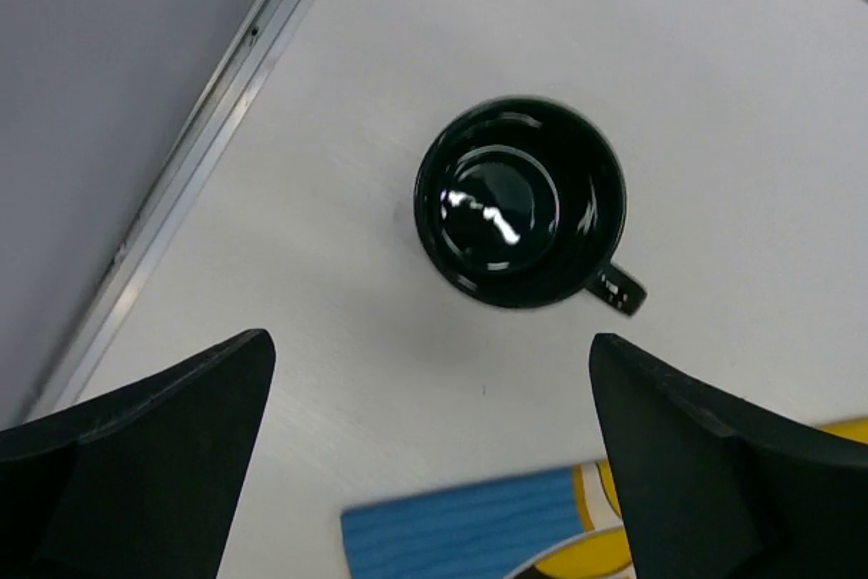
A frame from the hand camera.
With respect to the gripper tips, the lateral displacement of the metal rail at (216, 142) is 5.0 inches left.
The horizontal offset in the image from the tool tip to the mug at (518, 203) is 1.6 inches right.
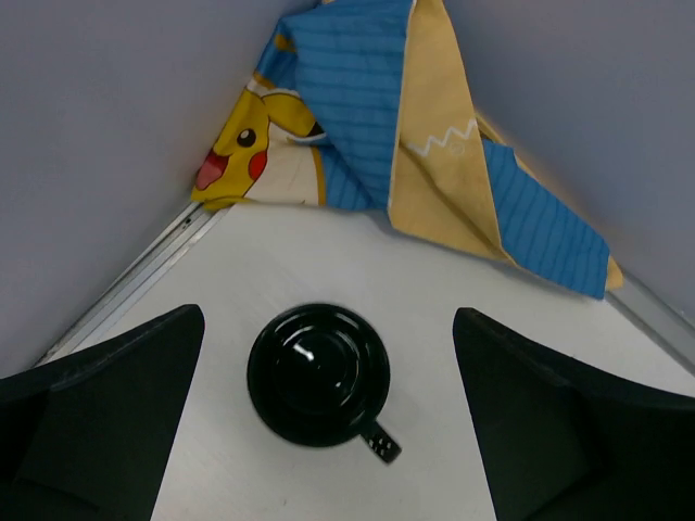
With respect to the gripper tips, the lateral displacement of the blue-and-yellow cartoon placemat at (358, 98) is 0.6 inches right.
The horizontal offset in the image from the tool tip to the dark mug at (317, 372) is 0.4 inches left.
